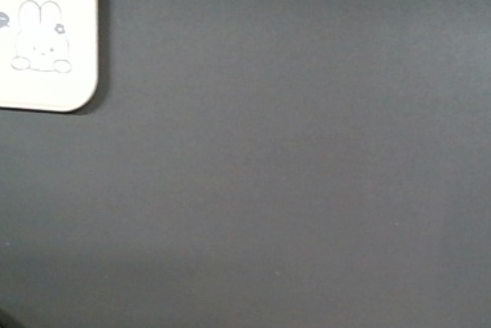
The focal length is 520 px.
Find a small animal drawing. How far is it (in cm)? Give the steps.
Pixel: (41, 37)
Edge pixels: (41, 71), (45, 2)
Size in the image = √((45 − 41)² + (71 − 2)²) = 69 px
Physical size ≈ 6.2 cm
Distance from the camera = focal length × physical size / size in the image = 520 × 6.2 / 69 = 46.7 cm
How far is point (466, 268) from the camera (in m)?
0.503
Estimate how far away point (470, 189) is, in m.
0.485
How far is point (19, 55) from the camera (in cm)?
48.5
